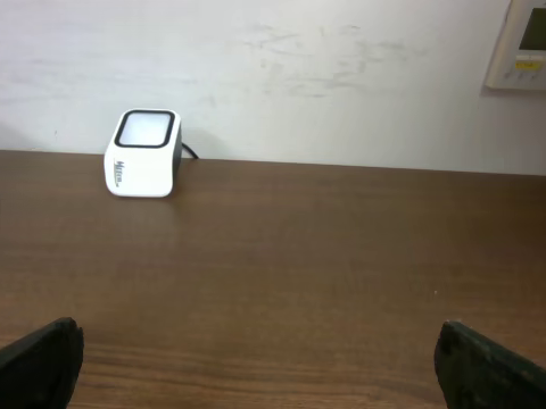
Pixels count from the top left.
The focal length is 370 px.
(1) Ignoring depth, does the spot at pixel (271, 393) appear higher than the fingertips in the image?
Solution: no
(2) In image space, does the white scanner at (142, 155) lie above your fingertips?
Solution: yes
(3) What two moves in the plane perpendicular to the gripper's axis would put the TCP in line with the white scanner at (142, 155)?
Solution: left by 152mm and down by 71mm
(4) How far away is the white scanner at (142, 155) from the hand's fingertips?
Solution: 426mm
